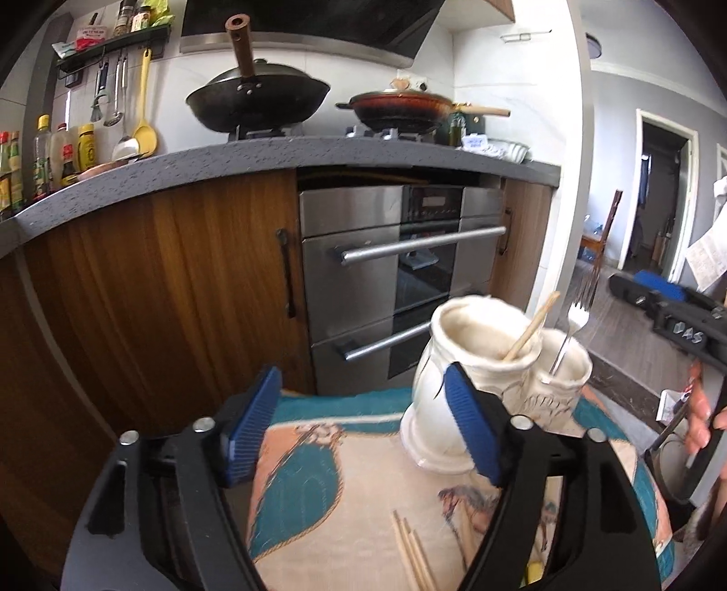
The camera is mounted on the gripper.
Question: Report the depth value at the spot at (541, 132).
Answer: 0.803 metres

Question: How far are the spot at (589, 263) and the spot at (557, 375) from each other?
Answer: 3.155 metres

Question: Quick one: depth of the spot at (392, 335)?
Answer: 0.597 metres

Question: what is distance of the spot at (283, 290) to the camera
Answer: 0.443 metres

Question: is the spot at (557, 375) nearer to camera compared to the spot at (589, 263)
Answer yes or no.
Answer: yes

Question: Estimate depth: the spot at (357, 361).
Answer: 0.611 metres

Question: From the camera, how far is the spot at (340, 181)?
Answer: 0.433 metres

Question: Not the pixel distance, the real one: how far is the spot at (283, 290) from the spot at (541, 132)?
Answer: 1.136 metres

